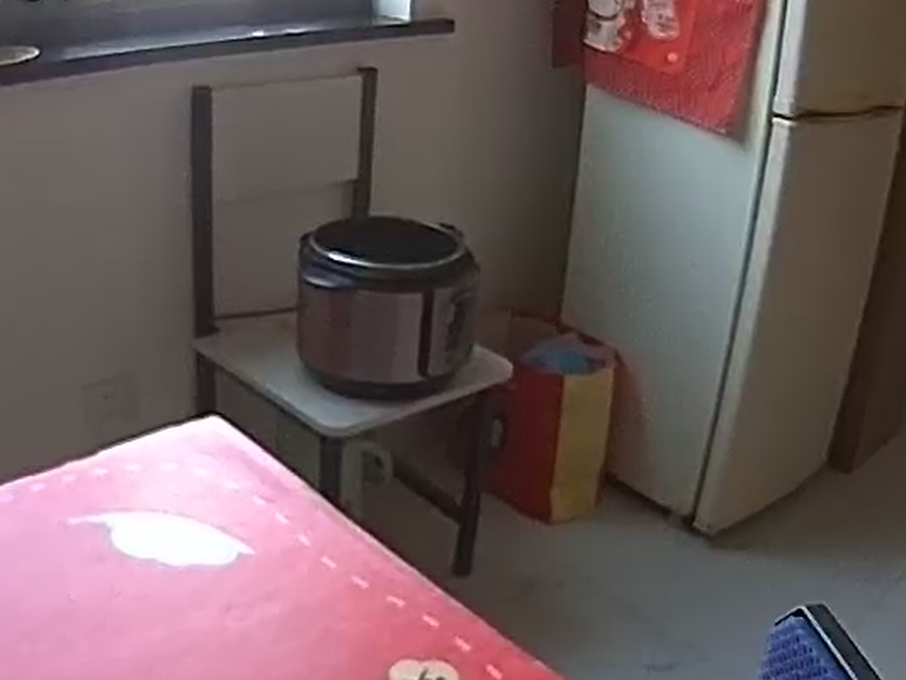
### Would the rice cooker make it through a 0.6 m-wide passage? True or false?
true

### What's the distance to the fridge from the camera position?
1.80 m

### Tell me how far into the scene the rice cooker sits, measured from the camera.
1.49 m

